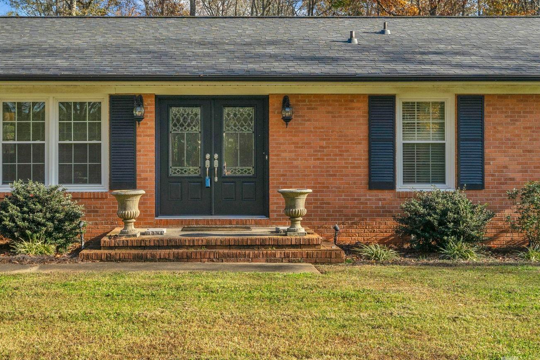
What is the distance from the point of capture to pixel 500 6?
78.3ft

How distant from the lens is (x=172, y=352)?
14.3ft

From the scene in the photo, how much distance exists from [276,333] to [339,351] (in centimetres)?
61

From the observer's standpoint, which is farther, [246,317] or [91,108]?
[91,108]

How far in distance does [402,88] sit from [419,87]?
11.0 inches

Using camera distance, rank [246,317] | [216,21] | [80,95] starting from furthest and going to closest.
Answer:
[216,21] → [80,95] → [246,317]

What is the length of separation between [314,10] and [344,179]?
746 inches

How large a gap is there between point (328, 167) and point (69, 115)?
4.50 m

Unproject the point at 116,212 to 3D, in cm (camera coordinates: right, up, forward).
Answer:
(-259, -54, 941)

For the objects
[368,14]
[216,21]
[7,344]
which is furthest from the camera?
[368,14]

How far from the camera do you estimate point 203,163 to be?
382 inches

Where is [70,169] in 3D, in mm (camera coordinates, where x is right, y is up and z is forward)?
(-3413, 173, 9423)

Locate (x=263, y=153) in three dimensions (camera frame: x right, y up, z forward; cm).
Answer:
(-13, 45, 979)

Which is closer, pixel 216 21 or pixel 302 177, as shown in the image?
pixel 302 177

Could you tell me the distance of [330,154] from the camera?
972cm

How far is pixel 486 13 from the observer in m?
24.4

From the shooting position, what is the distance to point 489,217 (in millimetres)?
9265

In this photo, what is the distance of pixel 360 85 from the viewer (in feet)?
31.3

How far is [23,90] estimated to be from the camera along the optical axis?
912cm

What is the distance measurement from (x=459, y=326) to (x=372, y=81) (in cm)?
500

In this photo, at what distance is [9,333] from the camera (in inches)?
184

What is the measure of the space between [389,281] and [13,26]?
953cm

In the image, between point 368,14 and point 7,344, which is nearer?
point 7,344
